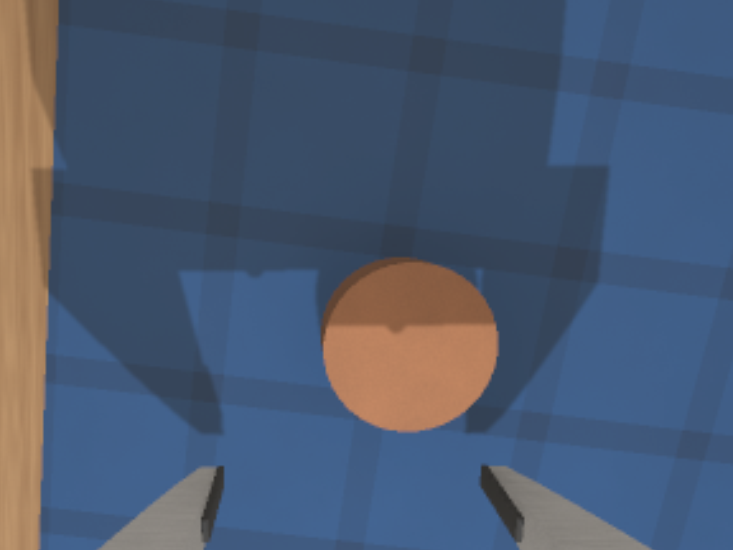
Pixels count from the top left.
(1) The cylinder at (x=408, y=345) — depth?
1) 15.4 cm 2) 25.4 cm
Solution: 1
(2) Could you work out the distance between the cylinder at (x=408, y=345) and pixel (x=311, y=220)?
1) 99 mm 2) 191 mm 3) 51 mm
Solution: 3
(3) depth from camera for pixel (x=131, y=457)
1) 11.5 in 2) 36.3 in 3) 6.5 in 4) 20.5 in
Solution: 3
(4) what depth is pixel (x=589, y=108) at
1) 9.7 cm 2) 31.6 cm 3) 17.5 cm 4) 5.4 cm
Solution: 3
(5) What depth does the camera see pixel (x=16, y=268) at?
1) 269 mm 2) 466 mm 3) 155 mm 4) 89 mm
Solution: 3
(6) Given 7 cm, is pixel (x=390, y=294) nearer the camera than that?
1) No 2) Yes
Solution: 1
